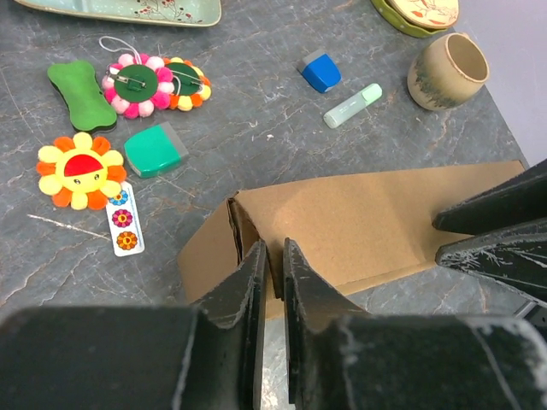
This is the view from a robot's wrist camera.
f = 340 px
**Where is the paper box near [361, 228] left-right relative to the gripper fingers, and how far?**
The horizontal offset in the image from the tool tip to the paper box is 4.8 centimetres to the right.

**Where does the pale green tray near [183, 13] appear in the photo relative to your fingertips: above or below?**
The pale green tray near [183, 13] appears above the fingertips in the photo.

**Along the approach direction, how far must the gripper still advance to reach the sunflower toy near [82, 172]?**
Depth-wise, along the approach, the sunflower toy near [82, 172] lies in front of the fingers by 12.6 centimetres.

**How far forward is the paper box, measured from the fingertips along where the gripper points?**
The along-axis distance from the fingertips to the paper box works out to 2.8 centimetres.

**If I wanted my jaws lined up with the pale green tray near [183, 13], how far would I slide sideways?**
The off-center distance of the pale green tray near [183, 13] from the gripper centerline is 11.1 centimetres to the left.

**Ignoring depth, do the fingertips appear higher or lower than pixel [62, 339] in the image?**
The fingertips are higher in the image.

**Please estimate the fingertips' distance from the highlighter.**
Straight-line range from the fingertips to the highlighter: 39.3 centimetres.

